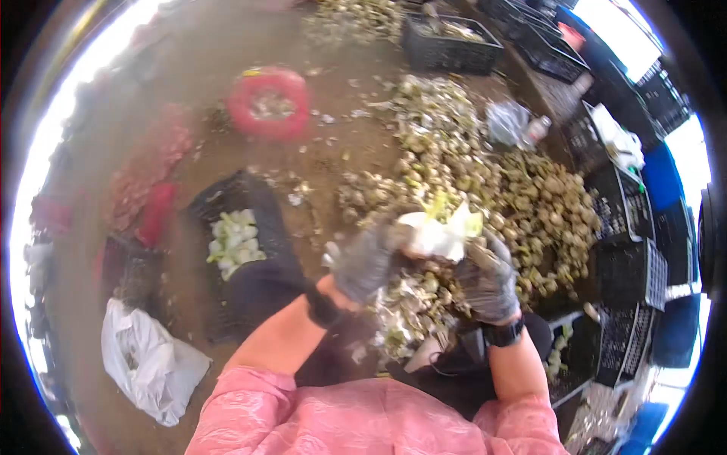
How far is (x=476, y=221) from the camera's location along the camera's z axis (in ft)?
0.82

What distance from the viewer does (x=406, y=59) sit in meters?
0.83

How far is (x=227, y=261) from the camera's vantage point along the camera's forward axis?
2.016ft

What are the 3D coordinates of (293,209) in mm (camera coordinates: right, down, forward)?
(-225, -99, 745)

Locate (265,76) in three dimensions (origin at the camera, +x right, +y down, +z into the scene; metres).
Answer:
(-0.423, -0.714, 0.770)

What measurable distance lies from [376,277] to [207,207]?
0.61m

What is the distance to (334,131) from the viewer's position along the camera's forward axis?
805 mm

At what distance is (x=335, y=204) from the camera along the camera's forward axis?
2.423 ft

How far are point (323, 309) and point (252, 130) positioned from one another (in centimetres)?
83.1

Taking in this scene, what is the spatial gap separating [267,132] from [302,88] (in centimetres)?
23.2

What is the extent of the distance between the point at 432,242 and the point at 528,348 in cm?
22.2

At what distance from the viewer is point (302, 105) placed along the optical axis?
79.5 cm

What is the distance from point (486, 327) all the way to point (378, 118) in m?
0.80

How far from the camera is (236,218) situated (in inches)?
26.57

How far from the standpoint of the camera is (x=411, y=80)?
781mm

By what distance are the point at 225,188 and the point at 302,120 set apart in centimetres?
40.9

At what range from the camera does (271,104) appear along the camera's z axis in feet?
2.54

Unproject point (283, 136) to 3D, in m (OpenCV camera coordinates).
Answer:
(-0.299, -0.396, 0.799)
